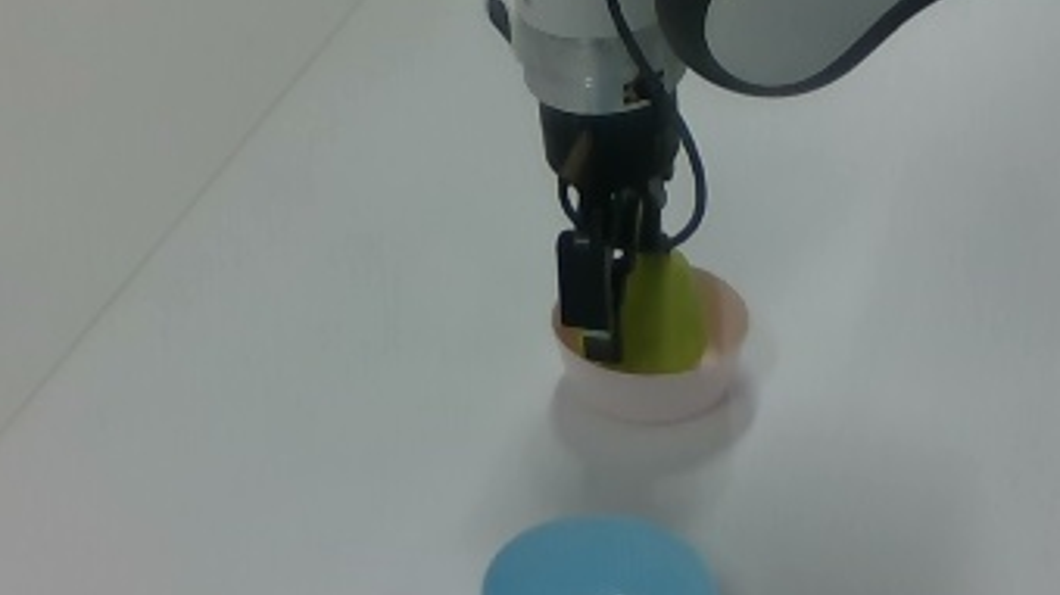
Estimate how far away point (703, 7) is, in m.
0.83
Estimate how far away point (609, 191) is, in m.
1.00
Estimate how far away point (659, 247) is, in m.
1.13
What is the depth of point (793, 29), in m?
0.82
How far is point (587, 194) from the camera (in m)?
1.01
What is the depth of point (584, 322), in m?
1.02
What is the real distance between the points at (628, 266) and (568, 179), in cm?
6.1
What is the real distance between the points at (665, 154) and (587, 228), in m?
0.06
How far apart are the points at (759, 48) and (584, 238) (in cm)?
20.2
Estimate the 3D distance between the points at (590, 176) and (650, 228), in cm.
12.9
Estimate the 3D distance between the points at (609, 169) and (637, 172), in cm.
1.5
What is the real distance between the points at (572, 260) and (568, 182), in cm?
4.3
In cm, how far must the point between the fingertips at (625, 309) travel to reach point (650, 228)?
5.1
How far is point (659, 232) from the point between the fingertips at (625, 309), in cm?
5.1
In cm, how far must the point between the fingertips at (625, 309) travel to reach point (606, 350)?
6.0
